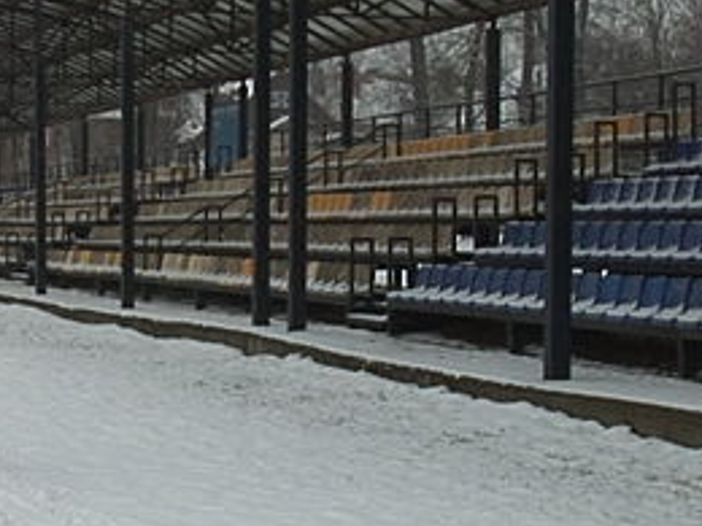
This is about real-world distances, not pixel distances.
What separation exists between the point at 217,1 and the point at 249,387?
557 inches

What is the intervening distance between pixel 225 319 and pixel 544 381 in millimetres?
8624

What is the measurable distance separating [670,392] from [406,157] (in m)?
14.2

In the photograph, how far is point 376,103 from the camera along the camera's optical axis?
247 ft

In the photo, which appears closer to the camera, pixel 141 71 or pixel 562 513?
pixel 562 513

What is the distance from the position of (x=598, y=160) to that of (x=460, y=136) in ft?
21.5

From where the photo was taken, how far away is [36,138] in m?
29.1

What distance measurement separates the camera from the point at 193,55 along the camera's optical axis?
3568cm

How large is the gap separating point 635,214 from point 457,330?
249cm

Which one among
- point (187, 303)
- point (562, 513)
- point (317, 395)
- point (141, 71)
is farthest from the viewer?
point (141, 71)

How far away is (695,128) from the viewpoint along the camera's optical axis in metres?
20.0

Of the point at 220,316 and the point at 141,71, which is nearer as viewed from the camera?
the point at 220,316

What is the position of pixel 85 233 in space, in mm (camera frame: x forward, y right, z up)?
(35411, -5804, 644)

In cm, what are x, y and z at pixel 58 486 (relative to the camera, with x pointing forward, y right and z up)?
(985, -179, -137)

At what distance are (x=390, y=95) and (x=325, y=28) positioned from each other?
1766 inches

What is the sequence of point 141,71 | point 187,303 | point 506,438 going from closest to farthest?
point 506,438
point 187,303
point 141,71

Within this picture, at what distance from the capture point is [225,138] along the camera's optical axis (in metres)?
54.0

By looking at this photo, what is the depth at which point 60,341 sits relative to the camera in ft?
68.3

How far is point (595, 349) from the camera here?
16103 mm

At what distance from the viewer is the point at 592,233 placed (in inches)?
668

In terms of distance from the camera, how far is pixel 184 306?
25496 millimetres

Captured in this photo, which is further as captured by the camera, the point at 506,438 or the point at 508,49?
the point at 508,49

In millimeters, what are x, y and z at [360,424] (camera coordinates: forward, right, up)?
(12884, 75, -1293)
